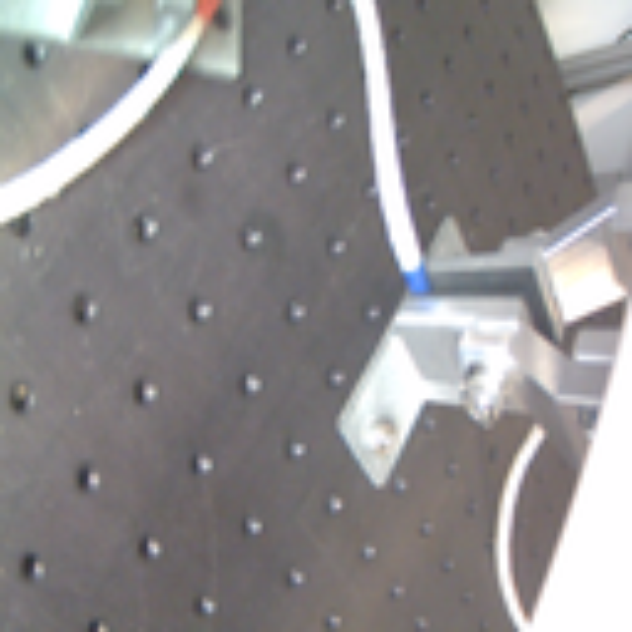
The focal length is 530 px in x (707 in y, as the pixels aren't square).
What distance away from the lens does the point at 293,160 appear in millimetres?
189

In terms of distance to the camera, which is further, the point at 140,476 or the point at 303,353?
the point at 303,353

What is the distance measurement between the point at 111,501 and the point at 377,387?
10.7 centimetres

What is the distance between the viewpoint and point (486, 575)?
27.5 centimetres

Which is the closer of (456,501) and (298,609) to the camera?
(298,609)

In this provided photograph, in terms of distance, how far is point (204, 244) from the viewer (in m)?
0.168

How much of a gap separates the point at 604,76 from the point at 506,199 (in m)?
0.496

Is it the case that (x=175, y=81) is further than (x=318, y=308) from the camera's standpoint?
No

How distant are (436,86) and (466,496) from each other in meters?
0.156

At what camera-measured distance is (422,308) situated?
0.135 metres

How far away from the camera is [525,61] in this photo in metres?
0.300

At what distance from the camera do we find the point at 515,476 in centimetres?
28.1

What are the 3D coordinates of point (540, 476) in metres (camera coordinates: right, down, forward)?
(0.146, 0.075, 0.310)

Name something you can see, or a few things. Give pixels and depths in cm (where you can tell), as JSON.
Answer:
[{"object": "clip", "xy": [412, 402], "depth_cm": 20.4}, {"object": "cable", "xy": [382, 175]}]

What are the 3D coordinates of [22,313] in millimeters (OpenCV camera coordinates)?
(-81, -1, 132)

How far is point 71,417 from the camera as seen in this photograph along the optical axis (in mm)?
141

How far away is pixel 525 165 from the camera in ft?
0.968

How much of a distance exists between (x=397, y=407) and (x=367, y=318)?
0.097ft
